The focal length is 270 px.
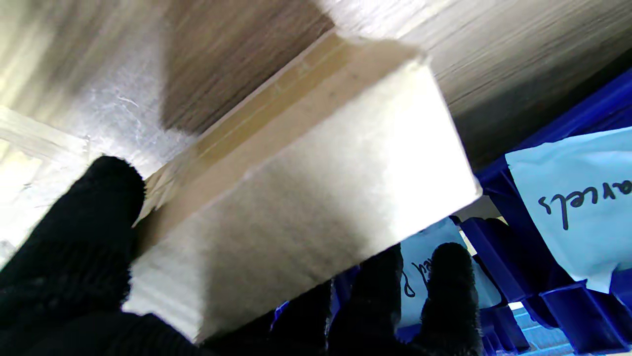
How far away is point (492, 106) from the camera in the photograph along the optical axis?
0.174 meters

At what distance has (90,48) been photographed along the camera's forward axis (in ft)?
0.344

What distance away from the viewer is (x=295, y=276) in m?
0.086

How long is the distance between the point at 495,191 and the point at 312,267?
213 millimetres

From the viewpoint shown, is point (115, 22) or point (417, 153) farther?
point (115, 22)

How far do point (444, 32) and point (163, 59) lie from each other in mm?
128

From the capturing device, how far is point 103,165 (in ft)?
0.268

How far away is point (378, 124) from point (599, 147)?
0.681ft

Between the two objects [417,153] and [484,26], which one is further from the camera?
[484,26]

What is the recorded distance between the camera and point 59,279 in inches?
2.13

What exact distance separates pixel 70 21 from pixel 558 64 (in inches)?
9.46

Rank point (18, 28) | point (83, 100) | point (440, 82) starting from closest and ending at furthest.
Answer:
point (18, 28) < point (83, 100) < point (440, 82)

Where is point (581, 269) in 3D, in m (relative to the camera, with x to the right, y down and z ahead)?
(0.174, 0.055, 0.166)

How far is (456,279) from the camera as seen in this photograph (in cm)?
11.3

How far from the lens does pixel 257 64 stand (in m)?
0.123

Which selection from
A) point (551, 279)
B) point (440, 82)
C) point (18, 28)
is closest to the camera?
point (18, 28)

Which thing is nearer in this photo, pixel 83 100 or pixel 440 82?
pixel 83 100

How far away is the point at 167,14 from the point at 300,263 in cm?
10.3

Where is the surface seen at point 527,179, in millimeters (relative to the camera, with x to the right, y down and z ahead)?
(166, -2, 198)

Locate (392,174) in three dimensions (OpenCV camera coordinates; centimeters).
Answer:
(2.3, -0.2, 7.0)

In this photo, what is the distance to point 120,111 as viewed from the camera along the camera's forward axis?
0.131 meters

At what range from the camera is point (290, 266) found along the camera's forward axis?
0.084m

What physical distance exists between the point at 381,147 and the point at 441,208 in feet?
0.091
